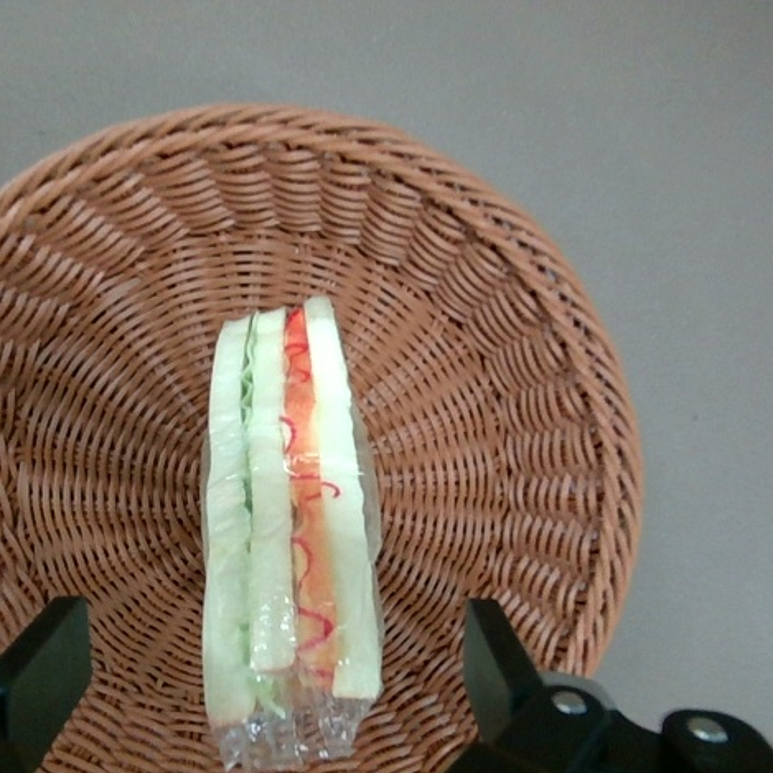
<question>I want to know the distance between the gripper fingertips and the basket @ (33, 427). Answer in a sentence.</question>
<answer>The basket @ (33, 427) is located 164 mm from the end effector's fingertips.</answer>
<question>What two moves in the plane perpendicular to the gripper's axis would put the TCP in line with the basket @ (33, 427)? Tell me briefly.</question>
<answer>You'd move 114 mm left and 24 mm up.</answer>
